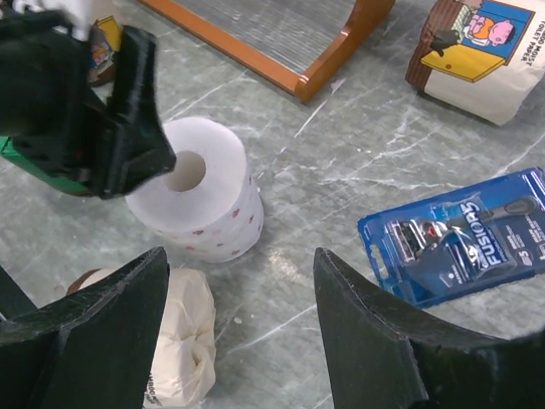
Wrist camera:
how far away is the blue packet from the gripper's fingertips in x, y and z? use cm and camera axes x right, y down, z forward, measuring from the fingertips. -> (22.1, 0.6, 21.4)
